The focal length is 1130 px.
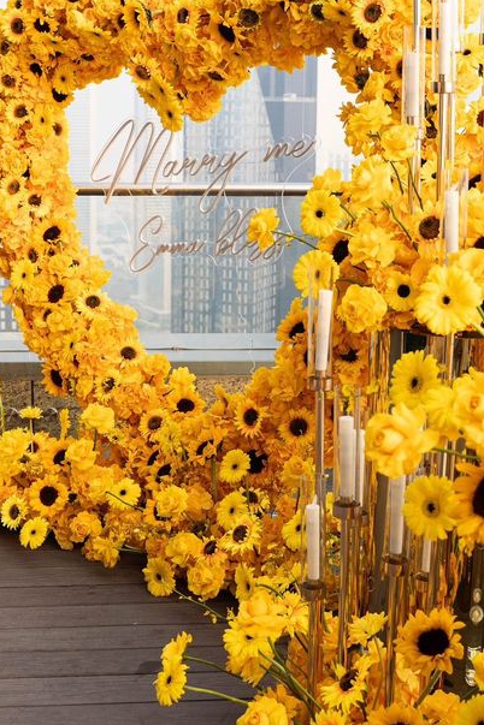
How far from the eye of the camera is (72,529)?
8.91 ft

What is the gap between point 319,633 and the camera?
178 centimetres

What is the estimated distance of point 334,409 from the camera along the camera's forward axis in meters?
2.18

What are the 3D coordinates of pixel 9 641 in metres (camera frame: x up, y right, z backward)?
(-0.56, -0.47, -2.28)

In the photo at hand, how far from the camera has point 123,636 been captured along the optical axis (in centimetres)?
232

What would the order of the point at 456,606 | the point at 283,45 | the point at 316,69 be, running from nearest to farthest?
the point at 456,606, the point at 283,45, the point at 316,69

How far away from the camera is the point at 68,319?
9.14 feet

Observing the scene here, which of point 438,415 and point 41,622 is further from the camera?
point 41,622

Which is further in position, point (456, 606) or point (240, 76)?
point (240, 76)

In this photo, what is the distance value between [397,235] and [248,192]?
1744 millimetres

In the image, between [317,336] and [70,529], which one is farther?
[70,529]

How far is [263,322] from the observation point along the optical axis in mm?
3744

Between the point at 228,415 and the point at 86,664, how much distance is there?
72cm

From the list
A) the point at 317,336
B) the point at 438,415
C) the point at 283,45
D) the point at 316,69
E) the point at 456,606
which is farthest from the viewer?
the point at 316,69

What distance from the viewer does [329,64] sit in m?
3.64

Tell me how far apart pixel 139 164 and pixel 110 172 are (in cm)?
10

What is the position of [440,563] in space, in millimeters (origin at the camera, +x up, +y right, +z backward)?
(-334, 329, -1932)

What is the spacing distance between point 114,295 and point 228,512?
1.32 metres

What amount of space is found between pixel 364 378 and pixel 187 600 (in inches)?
26.1

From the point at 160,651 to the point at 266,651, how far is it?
0.62 m

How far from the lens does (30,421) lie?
3.10 m

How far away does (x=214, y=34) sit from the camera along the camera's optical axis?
8.26 ft

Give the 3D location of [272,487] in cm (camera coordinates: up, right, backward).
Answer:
(-29, 7, -266)
